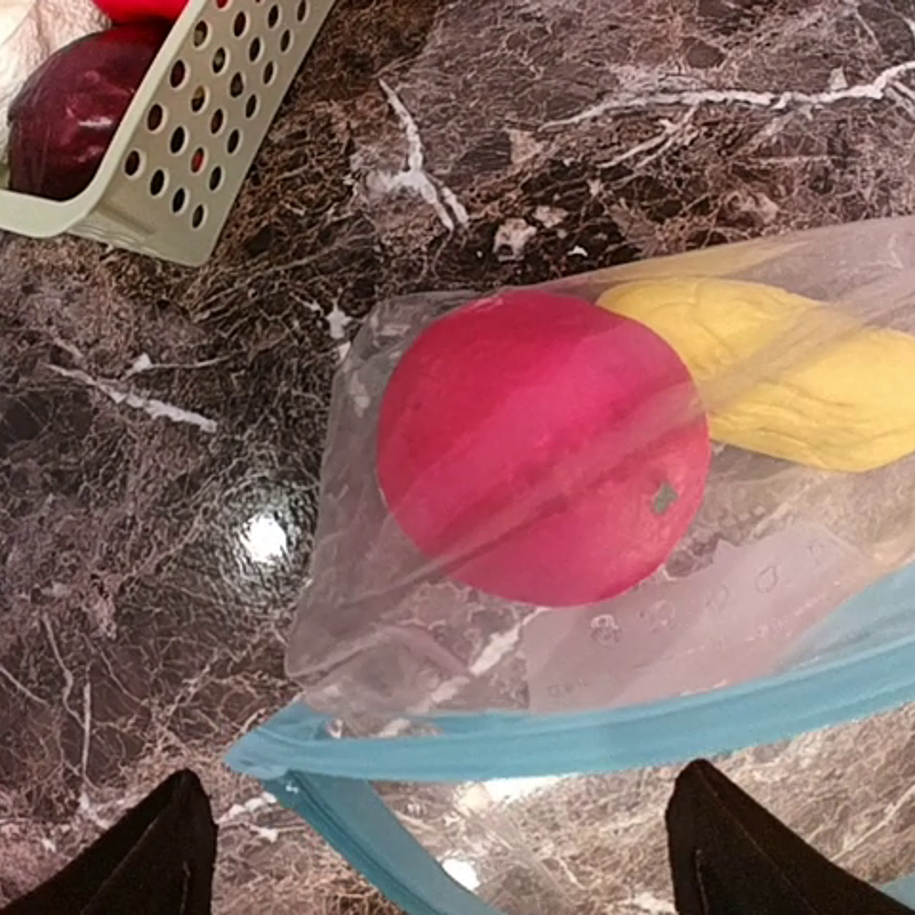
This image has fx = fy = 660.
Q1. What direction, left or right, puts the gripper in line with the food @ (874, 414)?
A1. right

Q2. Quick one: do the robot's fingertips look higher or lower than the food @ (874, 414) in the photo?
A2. lower

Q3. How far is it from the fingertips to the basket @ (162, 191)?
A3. approx. 17.9 cm

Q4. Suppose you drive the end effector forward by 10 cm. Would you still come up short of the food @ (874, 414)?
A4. nope

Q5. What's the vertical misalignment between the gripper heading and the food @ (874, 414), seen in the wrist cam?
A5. up: 3.7 cm

